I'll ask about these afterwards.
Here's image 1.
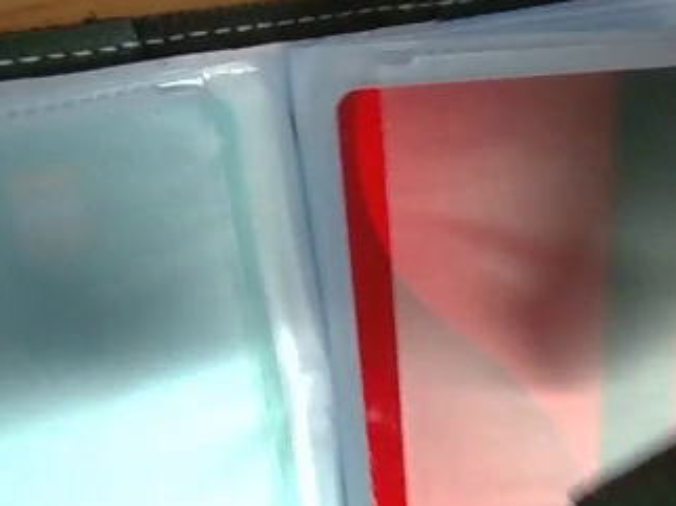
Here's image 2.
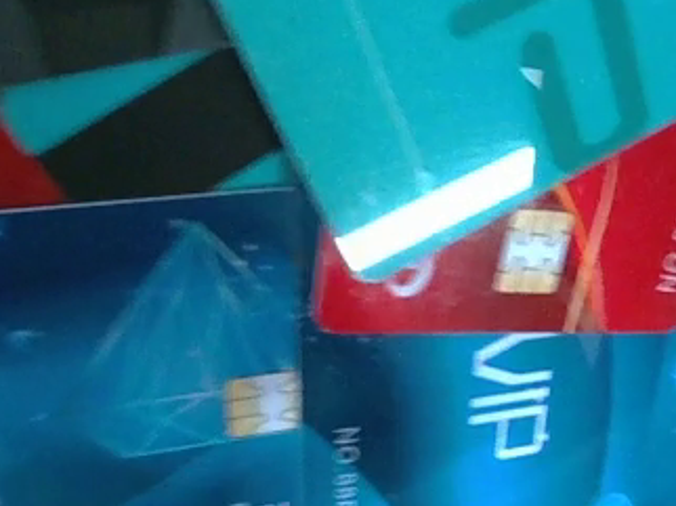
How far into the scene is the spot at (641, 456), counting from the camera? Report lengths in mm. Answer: 123 millimeters
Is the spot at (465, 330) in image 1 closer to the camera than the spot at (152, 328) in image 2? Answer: nope
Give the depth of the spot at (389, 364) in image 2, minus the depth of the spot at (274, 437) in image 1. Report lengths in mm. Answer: -25 millimeters
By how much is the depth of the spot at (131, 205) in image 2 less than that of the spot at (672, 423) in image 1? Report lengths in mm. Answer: 36 millimeters
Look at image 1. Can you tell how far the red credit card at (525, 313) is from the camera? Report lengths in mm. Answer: 118 millimeters
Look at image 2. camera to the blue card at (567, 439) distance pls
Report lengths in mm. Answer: 116 millimeters
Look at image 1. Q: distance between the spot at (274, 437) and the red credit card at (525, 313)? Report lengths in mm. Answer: 43 millimeters
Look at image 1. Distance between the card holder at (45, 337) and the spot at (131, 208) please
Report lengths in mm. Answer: 21 millimeters
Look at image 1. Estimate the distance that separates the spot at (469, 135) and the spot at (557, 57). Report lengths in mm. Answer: 15 millimeters
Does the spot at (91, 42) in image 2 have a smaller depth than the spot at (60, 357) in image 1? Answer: yep
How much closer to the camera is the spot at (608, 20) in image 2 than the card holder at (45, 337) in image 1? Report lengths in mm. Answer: 20 millimeters
